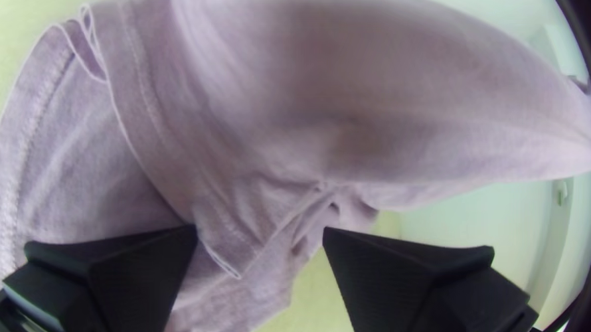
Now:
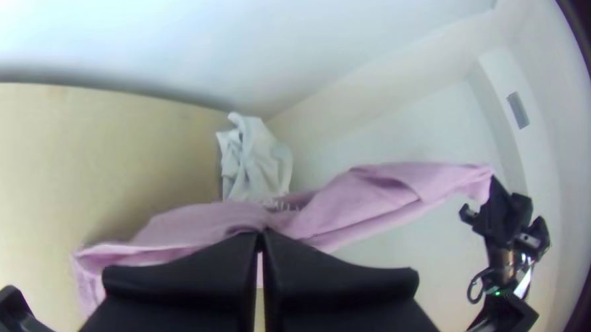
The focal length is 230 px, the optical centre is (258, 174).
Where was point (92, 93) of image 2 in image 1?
out of view
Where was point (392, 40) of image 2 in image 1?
out of view
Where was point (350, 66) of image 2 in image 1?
out of view
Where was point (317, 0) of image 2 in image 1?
out of view
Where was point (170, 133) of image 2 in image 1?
out of view
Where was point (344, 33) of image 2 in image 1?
out of view
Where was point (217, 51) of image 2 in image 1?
out of view
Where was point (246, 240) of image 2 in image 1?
on the gripper
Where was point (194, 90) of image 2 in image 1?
out of view
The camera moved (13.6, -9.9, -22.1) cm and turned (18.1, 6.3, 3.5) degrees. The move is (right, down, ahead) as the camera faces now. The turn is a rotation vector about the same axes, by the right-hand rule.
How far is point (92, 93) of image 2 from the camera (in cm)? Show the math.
Match in image 1: out of view, so can't triangulate
Estimated depth ≈ 33.5 cm
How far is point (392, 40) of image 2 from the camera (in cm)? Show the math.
Match in image 1: out of view, so can't triangulate
Estimated depth ≈ 64.6 cm
